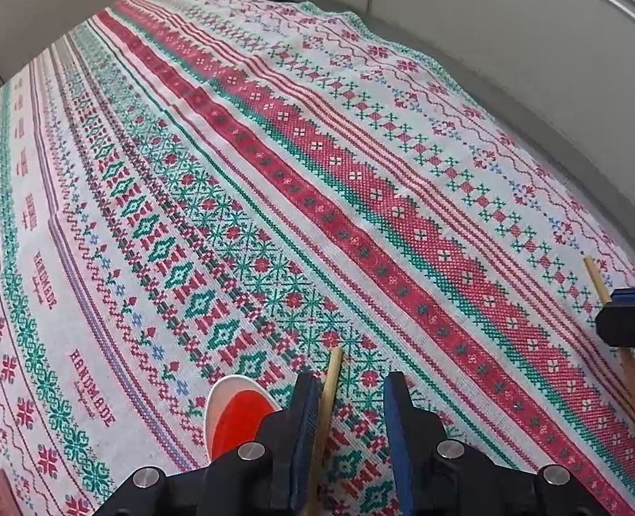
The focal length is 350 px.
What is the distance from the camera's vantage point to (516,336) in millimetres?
137

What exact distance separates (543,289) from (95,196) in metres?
0.250

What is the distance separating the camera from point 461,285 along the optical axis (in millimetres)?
149

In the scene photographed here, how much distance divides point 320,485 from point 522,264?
0.138 meters

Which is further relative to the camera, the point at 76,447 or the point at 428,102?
the point at 428,102

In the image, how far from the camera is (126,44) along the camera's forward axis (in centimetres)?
27.0

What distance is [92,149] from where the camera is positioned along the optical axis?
0.660 ft

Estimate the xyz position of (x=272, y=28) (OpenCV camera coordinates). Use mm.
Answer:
(-43, -197, 253)

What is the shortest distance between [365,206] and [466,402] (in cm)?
10.0

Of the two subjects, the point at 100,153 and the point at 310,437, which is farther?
the point at 100,153

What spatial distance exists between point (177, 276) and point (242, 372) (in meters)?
0.054

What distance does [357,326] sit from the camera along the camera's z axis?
141 millimetres

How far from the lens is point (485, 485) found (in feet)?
0.184

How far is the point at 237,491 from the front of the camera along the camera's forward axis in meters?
0.060

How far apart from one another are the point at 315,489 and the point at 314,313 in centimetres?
7.2

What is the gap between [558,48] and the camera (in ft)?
1.356

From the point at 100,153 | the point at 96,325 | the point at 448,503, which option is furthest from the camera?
the point at 100,153

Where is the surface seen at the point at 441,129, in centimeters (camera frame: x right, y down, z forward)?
(7.1, -7.8, 19.0)

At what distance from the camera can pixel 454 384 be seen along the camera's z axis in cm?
13.0

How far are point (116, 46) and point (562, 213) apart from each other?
416 mm

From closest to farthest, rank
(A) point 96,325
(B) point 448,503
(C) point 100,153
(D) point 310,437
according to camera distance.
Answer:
1. (B) point 448,503
2. (D) point 310,437
3. (A) point 96,325
4. (C) point 100,153

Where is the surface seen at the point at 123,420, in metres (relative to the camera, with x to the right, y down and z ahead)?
(-0.087, 0.067, 0.125)

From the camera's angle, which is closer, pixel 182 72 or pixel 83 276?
pixel 83 276
